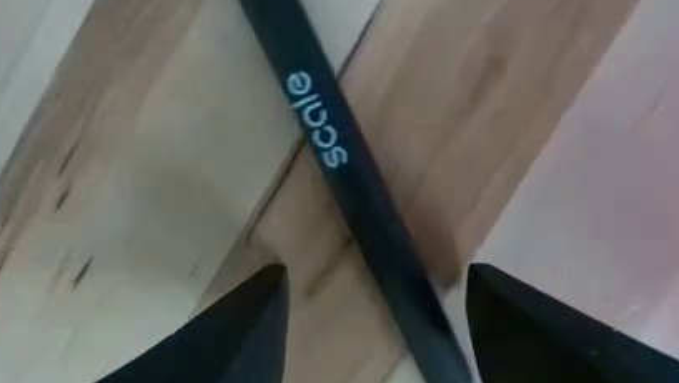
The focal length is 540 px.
1. How far off is the slim black pen at (330,159) from whoever took this picture?
[A] 3.1 cm [B] 9.9 cm [C] 6.8 cm [D] 4.6 cm
B
2. Which lies at the greater depth: the spot at (238,212) or the spot at (177,368)?
[A] the spot at (177,368) [B] the spot at (238,212)
B
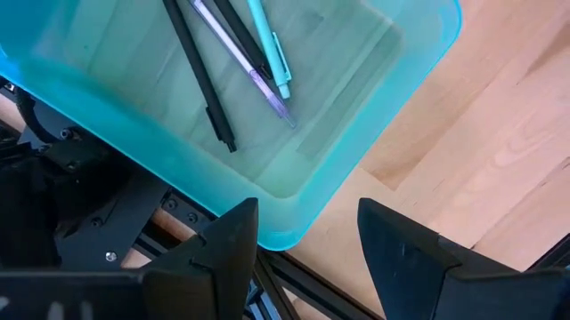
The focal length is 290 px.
3. How far off is the spot at (138,84) from whoever took this picture?
[A] 55.2 cm [B] 83.0 cm [C] 24.4 cm [D] 36.7 cm
C
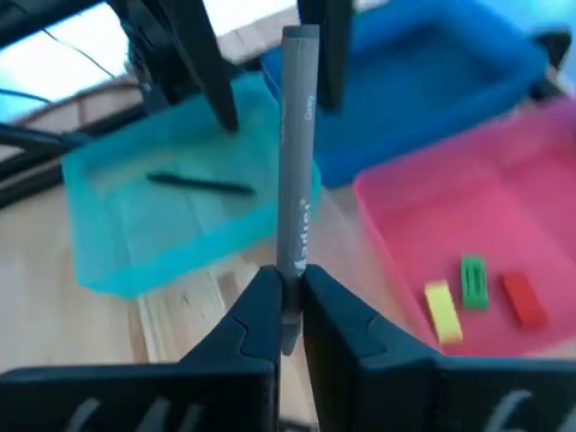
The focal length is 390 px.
4. How far off is the spot at (57,294) from whoever took this picture?
[A] 42.4 cm [B] 90.6 cm [C] 193.9 cm
A
